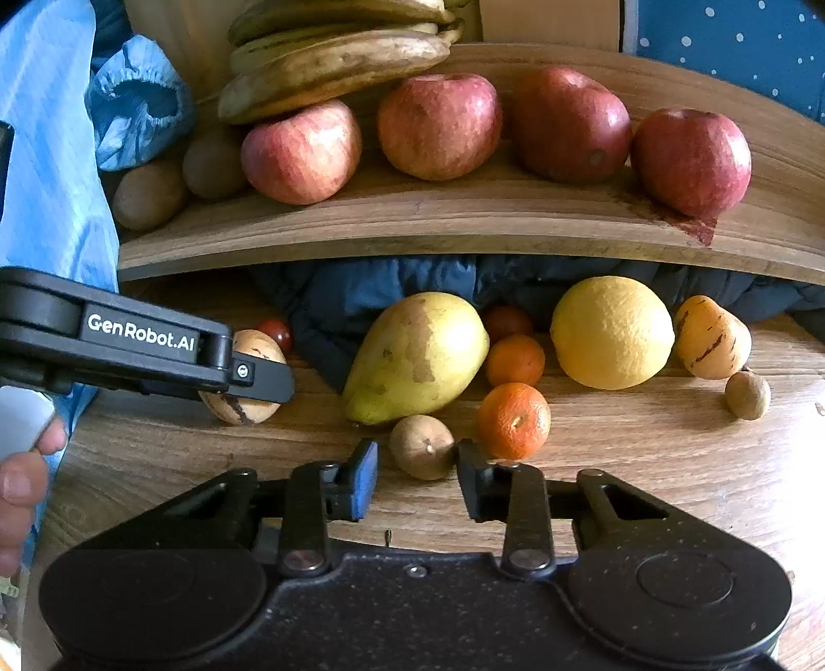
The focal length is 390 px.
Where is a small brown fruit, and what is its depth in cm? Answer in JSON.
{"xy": [423, 447], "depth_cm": 13.8}
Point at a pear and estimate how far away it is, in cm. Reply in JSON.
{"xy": [413, 356], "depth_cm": 15.4}
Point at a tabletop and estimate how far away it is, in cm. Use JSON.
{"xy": [671, 465], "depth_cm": 15.1}
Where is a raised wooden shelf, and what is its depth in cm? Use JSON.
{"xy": [464, 222], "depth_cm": 16.9}
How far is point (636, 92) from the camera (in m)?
0.168
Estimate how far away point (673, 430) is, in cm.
16.1
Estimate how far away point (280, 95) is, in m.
0.138
